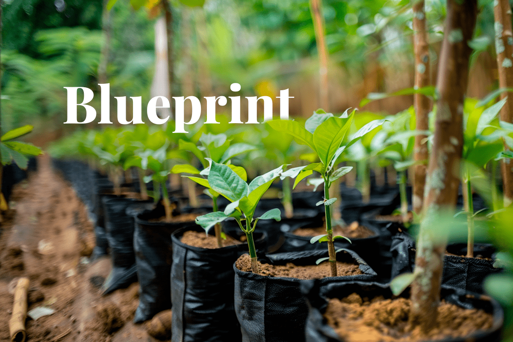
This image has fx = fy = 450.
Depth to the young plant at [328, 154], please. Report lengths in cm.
Roughly 44.6 centimetres

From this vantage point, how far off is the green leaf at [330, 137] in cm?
Roughly 43.4 centimetres

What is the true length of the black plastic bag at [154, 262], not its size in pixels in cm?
Roughly 18.0 centimetres

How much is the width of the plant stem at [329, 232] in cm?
Roughly 0.6 centimetres

